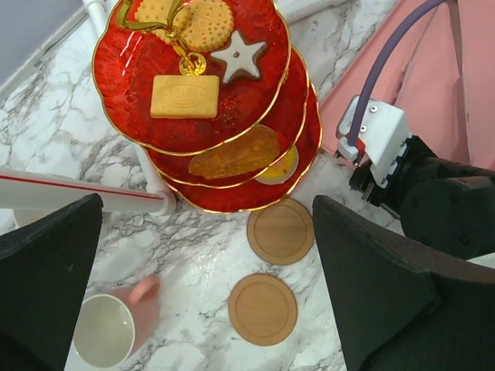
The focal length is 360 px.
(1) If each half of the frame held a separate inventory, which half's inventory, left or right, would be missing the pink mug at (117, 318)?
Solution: right
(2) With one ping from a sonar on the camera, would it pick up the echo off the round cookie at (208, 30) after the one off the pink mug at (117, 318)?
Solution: no
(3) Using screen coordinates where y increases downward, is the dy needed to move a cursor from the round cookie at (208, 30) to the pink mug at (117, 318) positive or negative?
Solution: positive
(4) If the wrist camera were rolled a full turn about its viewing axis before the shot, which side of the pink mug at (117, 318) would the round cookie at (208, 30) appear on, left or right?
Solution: right
